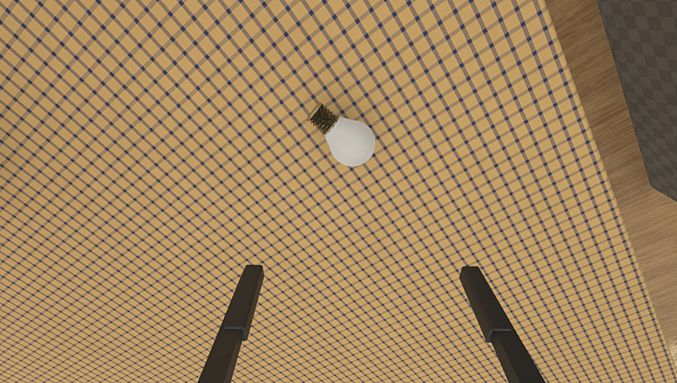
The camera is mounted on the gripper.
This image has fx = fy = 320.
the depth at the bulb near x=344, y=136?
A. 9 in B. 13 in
A
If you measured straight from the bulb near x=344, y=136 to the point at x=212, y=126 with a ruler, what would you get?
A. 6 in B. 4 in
B
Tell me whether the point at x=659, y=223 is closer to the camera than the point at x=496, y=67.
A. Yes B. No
B
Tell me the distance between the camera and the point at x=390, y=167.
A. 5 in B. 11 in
B
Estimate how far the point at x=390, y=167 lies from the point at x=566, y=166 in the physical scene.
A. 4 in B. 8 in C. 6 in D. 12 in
C
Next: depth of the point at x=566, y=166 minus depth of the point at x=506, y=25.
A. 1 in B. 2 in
B
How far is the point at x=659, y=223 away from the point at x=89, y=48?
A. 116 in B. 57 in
B
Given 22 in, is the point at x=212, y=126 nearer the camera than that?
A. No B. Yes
B
